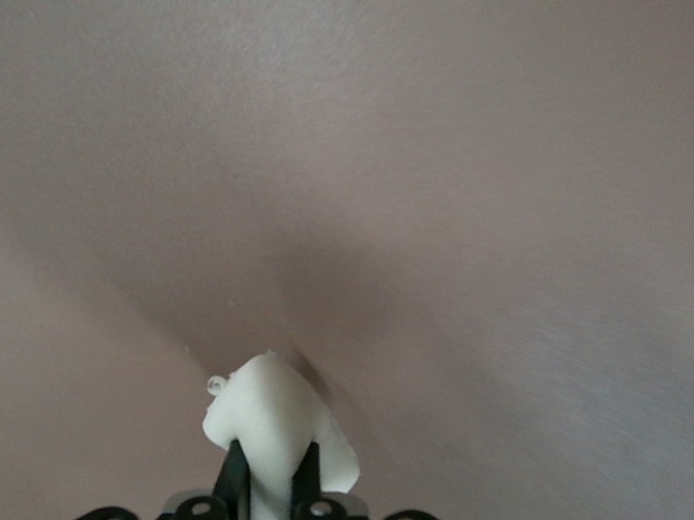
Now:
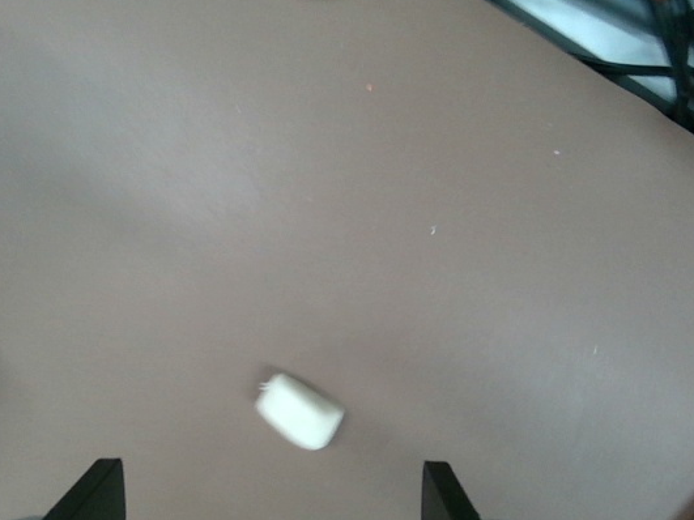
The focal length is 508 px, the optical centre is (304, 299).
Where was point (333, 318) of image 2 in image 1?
[402, 256]
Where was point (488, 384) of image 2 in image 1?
[680, 508]
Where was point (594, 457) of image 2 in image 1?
out of view
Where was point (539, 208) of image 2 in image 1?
out of view
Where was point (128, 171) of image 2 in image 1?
out of view
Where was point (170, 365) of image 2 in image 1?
[34, 241]
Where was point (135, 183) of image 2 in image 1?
out of view
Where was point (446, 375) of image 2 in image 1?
[597, 458]
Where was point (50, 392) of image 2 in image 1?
out of view
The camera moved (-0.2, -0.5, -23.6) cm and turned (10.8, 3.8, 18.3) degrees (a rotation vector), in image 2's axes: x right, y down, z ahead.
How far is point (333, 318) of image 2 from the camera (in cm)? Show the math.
Same point in image 1: (402, 256)
Lens distortion: small
Corrected for the turn = (402, 256) rotated by (-10.8, -3.8, -18.3) degrees = (365, 327)
Disparity in x = 365 - 333 = 32 px
Pixels from centre = 365 - 304 = 61 px
Depth = (focal length * move right - pixels from centre * move ahead) / disparity = (508 * (-0.2) - 61 * (-23.6)) / 32 = (-101.6 - (-1439.6)) / 32 = 1338 / 32 = 41.8 cm
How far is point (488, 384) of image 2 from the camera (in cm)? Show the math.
Same point in image 1: (680, 508)
Lens distortion: small
Corrected for the turn = (680, 508) rotated by (-10.8, -3.8, -18.3) degrees = (718, 482)
Disparity in x = 718 - 488 = 230 px
Pixels from centre = 718 - 304 = 414 px
Depth = (focal length * move right - pixels from centre * move ahead) / disparity = (508 * (-0.2) - 414 * (-23.6)) / 230 = (-101.6 - (-9770.4)) / 230 = 9668.8 / 230 = 42.0 cm
